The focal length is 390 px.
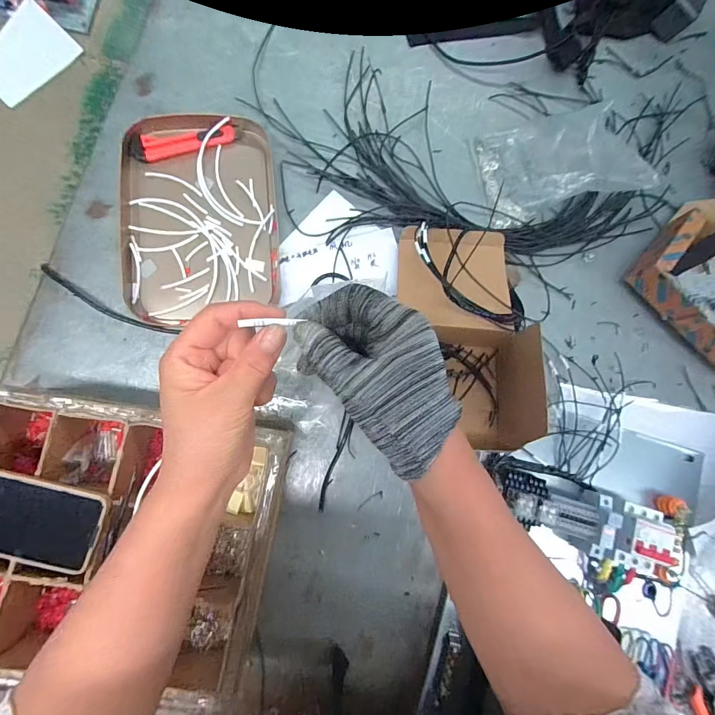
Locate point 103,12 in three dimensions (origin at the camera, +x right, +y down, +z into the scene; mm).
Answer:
(-897, -1216, 1374)

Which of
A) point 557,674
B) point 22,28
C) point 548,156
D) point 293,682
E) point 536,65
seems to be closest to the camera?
point 557,674

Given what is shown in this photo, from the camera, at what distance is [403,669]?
516 millimetres

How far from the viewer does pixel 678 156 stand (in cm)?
63.7

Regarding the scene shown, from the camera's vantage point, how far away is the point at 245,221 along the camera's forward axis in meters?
0.571

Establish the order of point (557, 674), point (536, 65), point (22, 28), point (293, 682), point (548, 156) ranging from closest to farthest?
point (557, 674) < point (293, 682) < point (548, 156) < point (536, 65) < point (22, 28)

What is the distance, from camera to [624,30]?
26.78 inches

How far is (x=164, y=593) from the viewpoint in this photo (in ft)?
0.816

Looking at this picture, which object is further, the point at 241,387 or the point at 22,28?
the point at 22,28

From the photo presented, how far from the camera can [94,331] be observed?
0.537m

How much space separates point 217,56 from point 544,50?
0.531 meters

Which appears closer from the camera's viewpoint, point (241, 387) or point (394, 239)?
point (241, 387)

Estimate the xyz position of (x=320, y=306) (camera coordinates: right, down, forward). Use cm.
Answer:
(-2.3, -3.2, 24.6)

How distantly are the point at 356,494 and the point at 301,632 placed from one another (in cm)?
18.7

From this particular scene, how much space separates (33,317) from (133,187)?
230 millimetres

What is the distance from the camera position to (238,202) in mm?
573

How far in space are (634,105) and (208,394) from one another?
33.05 inches

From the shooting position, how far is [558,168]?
0.567m

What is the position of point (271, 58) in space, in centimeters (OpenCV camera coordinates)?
(-13.6, -47.4, 61.7)

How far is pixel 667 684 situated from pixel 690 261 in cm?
61.7

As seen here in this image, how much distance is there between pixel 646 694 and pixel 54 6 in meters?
2.162

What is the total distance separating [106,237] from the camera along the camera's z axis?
1.857 ft

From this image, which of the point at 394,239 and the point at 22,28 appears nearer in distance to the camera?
the point at 394,239
